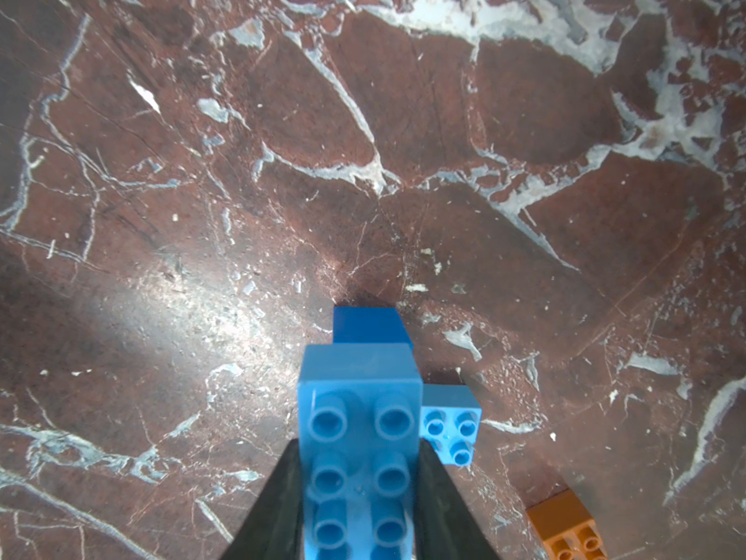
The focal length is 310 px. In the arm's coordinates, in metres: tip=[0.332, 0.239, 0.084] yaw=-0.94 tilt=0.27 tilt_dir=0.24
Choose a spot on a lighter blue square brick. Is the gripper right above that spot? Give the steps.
Lighter blue square brick: pixel (451, 423)
Going straight down, the gripper lands at: (358, 454)
Error right in the image ≈ 0.052 m
Error up in the image ≈ -0.032 m, after correcting for the viewing angle (in raw pixels, the point is above the landing spot)
Image right, in the arm's axes = (cos(yaw), sin(yaw)) = (cos(-0.94), sin(-0.94)) = (0.590, -0.808)
Image up, in the arm's axes = (-sin(yaw), cos(yaw)) = (0.808, 0.590)
Move = error right × image right + error up × image up = 0.052 × (0.590, -0.808) + (-0.032) × (0.808, 0.590) = (0.005, -0.061) m
Goal = tip + move = (0.332, 0.239) + (0.005, -0.061) = (0.337, 0.178) m
Distance to move = √(0.005² + (-0.061)²) = 0.061 m
Lined up (within 0.02 m)? 0.061 ≥ 0.02, so no
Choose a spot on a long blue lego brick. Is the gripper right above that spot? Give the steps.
Long blue lego brick: pixel (360, 437)
Going straight down, the gripper lands at: (358, 454)
Error right in the image ≈ -0.002 m
Error up in the image ≈ 0.015 m
Image right, in the arm's axes = (cos(yaw), sin(yaw)) = (cos(-0.94), sin(-0.94)) = (0.590, -0.808)
Image up, in the arm's axes = (-sin(yaw), cos(yaw)) = (0.808, 0.590)
Move = error right × image right + error up × image up = -0.002 × (0.590, -0.808) + 0.015 × (0.808, 0.590) = (0.011, 0.010) m
Goal = tip + move = (0.332, 0.239) + (0.011, 0.010) = (0.343, 0.249) m
Distance to move = √(0.011² + 0.010²) = 0.015 m
Lined up (within 0.02 m)? 0.015 < 0.02, so yes
